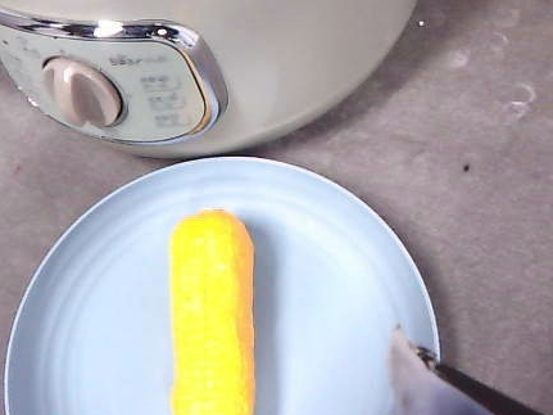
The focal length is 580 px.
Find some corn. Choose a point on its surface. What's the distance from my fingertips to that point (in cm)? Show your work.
Where the fingertips would meet: pixel (193, 355), depth ≈ 13.4 cm
Corn: pixel (211, 246), depth ≈ 26.3 cm
Forward = object depth - fingertip depth = 26.3 - 13.4 = 12.9 cm
Right of the fingertips ≈ 0.8 cm
Down from the fingertips ≈ -2.5 cm
Straight-line distance = √(forward² + right² + down²) = √(12.9² + 0.8² + (-2.5)²) = 13.2 cm
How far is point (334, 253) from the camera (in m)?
0.29
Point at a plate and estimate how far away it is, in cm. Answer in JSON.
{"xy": [339, 280], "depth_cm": 28.3}
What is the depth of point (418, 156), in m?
0.31
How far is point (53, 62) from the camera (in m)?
0.27
